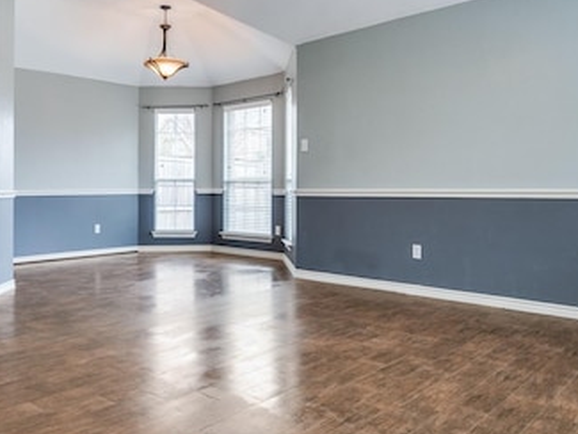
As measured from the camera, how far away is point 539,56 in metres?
4.26

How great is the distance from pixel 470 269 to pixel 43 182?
5.40m

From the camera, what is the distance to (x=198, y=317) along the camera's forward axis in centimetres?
385

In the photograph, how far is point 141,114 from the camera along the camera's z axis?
25.6 ft

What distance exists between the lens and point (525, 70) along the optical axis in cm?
433

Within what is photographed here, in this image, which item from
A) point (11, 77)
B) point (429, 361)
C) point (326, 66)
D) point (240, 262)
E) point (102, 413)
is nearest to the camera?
point (102, 413)

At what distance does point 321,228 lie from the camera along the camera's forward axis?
5.65 m

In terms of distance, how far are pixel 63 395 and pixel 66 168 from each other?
17.5 ft

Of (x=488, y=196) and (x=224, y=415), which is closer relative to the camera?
(x=224, y=415)

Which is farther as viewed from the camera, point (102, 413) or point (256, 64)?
point (256, 64)

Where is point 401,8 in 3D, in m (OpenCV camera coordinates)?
(0.99, -1.90, 4.81)

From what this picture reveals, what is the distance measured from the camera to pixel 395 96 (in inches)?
198

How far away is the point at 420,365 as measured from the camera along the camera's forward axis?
2935 mm

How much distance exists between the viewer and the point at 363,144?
5.27 meters

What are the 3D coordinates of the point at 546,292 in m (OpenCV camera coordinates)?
(1.98, 0.58, 4.29)

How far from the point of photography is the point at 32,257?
664 centimetres

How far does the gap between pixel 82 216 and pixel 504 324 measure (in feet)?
18.4

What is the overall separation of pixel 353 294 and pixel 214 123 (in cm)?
405

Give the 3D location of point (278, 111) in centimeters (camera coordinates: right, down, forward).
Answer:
(-17, -146, 713)

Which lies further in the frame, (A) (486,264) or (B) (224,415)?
(A) (486,264)

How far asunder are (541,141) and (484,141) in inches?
16.8

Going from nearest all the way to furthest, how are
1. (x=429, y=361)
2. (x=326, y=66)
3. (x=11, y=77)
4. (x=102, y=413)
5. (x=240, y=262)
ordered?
(x=102, y=413) < (x=429, y=361) < (x=11, y=77) < (x=326, y=66) < (x=240, y=262)

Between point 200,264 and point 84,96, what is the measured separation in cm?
296
